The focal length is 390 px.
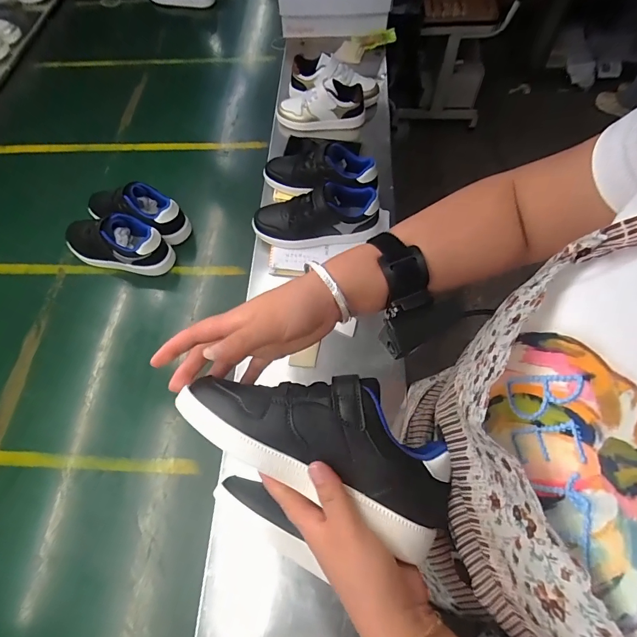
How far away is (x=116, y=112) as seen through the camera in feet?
3.846

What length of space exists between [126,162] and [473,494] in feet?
4.373

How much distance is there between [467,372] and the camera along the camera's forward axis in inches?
9.74

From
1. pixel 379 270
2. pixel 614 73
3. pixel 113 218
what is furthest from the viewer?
pixel 614 73

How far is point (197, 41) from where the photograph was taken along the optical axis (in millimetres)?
1337

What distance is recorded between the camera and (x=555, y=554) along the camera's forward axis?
173mm

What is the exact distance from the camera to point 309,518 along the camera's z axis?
294 mm

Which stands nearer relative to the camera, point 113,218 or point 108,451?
point 108,451

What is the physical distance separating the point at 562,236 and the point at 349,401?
0.733ft

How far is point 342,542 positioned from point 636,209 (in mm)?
260

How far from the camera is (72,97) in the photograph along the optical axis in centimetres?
113.3

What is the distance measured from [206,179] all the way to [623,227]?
4.348ft

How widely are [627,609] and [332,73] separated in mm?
967

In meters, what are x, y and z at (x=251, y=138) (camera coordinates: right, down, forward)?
(-0.157, -0.420, 0.887)

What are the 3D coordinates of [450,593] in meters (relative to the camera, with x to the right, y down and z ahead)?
(0.115, 0.242, 0.357)

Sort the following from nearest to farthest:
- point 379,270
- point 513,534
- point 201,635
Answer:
point 513,534
point 379,270
point 201,635

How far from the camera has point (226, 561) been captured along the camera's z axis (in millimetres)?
502

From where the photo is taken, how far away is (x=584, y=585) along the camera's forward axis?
0.160 metres

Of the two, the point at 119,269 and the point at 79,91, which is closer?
the point at 119,269

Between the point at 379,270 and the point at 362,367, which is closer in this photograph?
the point at 379,270

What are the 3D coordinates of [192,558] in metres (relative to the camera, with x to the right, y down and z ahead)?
(-0.175, 0.330, 0.544)

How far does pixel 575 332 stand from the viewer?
0.648 feet

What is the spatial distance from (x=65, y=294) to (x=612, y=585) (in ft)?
2.735
